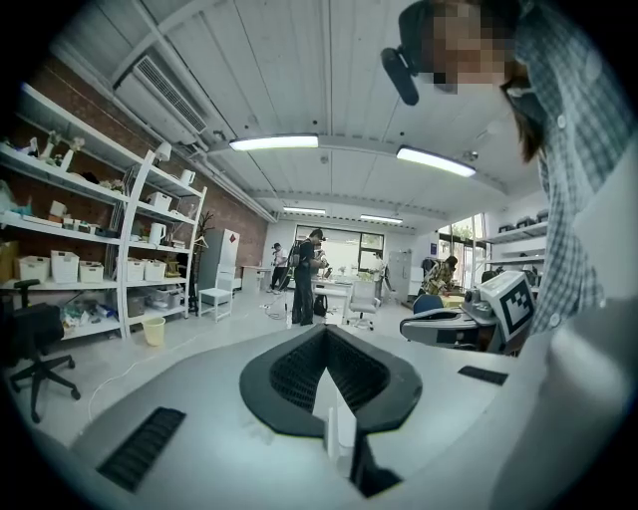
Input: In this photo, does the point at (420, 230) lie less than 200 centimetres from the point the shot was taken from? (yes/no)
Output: No.
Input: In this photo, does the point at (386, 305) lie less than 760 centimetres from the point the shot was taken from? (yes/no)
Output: Yes.
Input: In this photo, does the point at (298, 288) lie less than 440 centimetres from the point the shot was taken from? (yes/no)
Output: Yes.
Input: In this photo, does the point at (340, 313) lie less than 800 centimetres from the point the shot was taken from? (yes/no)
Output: Yes.
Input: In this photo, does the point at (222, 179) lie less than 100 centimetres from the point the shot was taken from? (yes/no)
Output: No.
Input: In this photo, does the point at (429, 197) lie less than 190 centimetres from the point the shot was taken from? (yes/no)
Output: No.
